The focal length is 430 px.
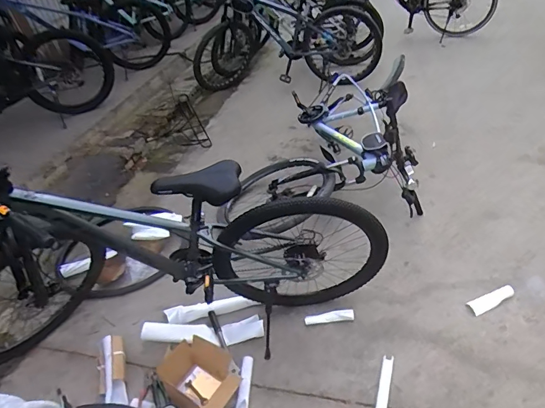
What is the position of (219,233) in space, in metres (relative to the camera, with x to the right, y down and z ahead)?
(-0.188, 0.105, 1.525)

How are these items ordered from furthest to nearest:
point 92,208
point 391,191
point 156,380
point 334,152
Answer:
point 334,152
point 391,191
point 156,380
point 92,208

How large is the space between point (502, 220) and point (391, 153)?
69.4 centimetres

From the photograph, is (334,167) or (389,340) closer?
(389,340)

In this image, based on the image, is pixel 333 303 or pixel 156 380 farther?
pixel 333 303

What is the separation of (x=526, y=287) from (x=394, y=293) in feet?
1.81

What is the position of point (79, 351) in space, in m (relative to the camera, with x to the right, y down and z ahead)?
(-0.807, 0.620, 1.834)

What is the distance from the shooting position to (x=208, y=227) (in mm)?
1503

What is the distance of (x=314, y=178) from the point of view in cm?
229.0

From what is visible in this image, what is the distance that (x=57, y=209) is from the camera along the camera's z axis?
1332 millimetres

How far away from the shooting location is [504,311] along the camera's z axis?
1.69 metres

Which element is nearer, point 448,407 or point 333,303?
point 448,407

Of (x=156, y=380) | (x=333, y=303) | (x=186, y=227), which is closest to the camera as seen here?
(x=186, y=227)

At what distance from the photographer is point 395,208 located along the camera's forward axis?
222.2cm

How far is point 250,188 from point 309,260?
1.24m

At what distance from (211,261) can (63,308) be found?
2.707 ft

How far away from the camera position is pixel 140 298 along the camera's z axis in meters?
2.02

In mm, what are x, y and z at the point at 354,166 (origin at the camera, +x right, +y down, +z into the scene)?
(434, -200, 2224)

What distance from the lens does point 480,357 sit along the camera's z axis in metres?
1.56

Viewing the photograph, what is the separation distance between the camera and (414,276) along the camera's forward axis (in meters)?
1.91

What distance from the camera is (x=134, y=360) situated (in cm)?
186.5

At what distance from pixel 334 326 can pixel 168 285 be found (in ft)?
2.63

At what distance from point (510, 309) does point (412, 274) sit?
41.7cm
